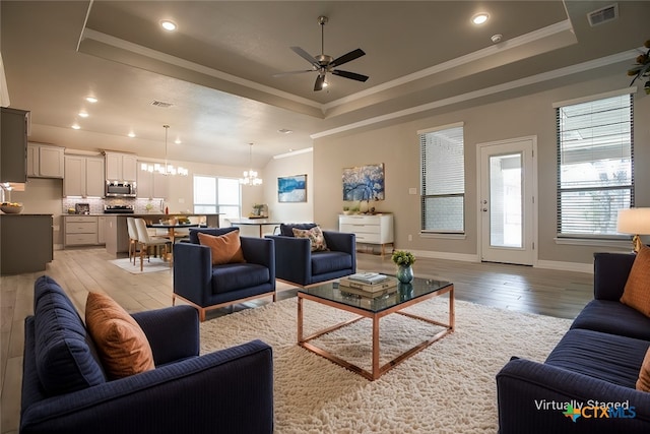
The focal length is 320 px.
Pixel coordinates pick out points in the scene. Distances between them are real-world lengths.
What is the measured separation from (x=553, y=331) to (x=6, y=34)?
6147 millimetres

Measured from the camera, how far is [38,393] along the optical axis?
0.75 m

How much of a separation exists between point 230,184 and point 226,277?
29.9 feet

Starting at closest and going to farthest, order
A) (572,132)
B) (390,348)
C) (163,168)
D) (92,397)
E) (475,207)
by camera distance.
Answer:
(92,397), (390,348), (572,132), (475,207), (163,168)

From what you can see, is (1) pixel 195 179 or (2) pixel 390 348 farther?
(1) pixel 195 179

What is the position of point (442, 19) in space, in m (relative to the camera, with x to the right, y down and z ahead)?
(1.38, -2.31, 3.79)

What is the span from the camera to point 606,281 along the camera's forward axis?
2.06 m

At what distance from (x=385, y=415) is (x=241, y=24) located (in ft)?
13.7

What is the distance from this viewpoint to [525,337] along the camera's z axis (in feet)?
7.84

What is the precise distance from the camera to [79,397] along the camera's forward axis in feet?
2.41

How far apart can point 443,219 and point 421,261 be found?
41.5 inches

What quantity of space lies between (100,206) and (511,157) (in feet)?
33.5

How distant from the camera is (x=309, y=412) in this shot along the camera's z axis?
5.17 ft

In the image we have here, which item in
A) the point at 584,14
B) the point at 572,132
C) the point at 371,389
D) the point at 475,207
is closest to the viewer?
the point at 371,389

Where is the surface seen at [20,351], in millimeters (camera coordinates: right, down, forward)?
(-2135, 941, 2268)

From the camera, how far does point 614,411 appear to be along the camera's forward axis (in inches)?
30.0

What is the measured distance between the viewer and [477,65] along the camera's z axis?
468cm

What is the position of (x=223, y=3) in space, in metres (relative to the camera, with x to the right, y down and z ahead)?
(-1.08, -2.29, 3.46)

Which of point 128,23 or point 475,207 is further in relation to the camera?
point 475,207

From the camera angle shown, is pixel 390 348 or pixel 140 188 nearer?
pixel 390 348

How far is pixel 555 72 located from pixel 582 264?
2.83m

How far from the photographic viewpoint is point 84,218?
848 centimetres

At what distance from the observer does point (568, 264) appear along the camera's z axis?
491 cm
